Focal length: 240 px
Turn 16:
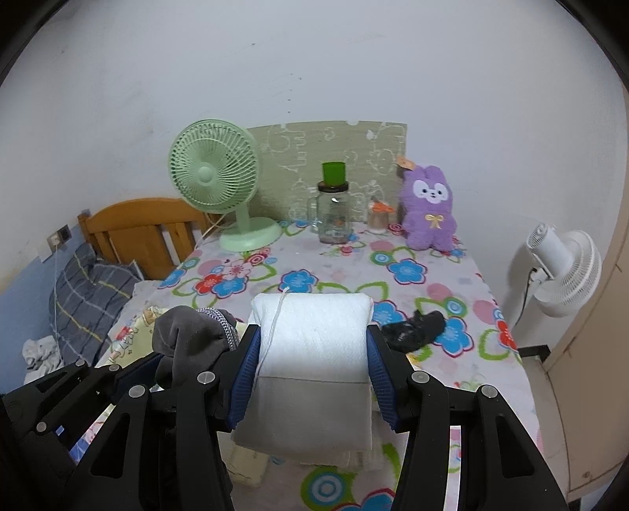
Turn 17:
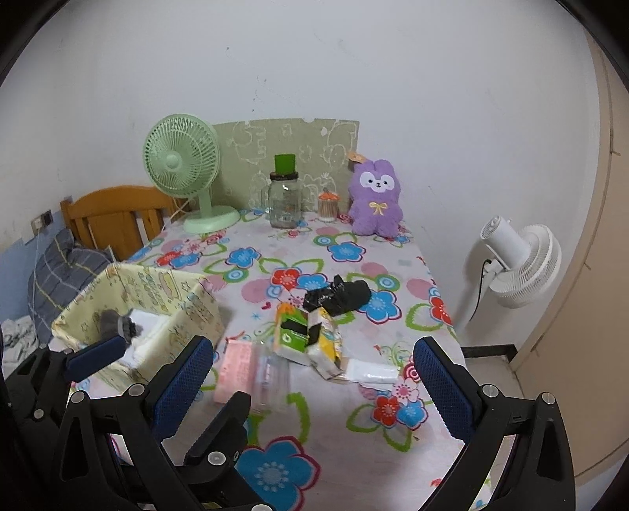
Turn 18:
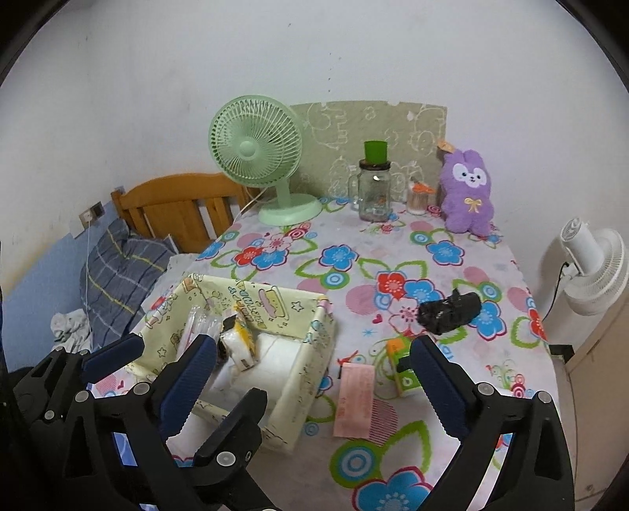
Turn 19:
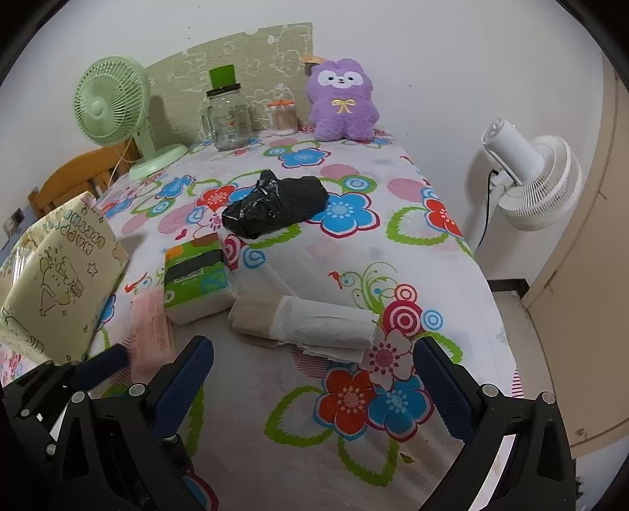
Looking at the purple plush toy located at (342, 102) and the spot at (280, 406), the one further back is the purple plush toy located at (342, 102).
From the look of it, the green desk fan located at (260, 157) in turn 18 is 449 mm from the camera.
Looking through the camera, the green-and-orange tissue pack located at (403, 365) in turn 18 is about 246 mm away.
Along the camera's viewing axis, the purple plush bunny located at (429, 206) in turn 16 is 500 mm out.
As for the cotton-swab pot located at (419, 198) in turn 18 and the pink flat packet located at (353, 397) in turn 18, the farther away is the cotton-swab pot.
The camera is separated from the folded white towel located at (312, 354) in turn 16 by 106 mm.
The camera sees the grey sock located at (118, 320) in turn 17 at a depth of 258 mm.
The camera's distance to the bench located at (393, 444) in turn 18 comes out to 197 mm.
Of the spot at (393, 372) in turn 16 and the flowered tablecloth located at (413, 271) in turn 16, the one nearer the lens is the spot at (393, 372) in turn 16.
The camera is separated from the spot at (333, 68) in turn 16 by 449 mm.
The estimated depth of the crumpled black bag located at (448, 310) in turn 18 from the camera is 290 mm.
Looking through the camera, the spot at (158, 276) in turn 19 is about 201 mm away.
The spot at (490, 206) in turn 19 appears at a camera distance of 480 mm.
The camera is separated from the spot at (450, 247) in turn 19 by 199 mm.
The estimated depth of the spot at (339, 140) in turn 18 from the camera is 591 mm.
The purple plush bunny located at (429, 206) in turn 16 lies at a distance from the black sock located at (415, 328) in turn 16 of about 325 mm.
